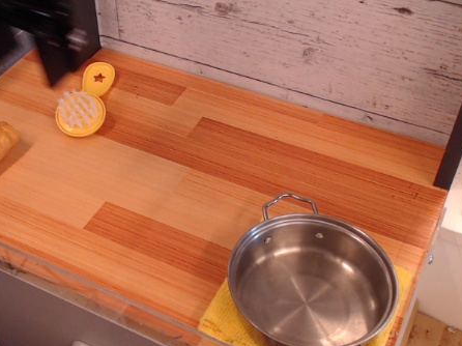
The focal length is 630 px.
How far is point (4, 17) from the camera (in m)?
0.420
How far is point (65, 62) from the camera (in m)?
0.435
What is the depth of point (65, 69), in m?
0.438
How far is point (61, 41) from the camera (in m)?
0.406
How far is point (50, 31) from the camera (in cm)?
39.4
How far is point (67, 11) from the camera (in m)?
0.385
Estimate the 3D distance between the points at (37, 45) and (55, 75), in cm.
2.5
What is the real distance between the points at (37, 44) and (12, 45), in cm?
7.1
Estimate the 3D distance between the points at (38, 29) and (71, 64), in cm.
5.0
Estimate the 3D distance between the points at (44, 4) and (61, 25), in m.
0.019
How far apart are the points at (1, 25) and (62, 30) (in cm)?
7.5
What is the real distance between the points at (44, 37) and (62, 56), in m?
0.034
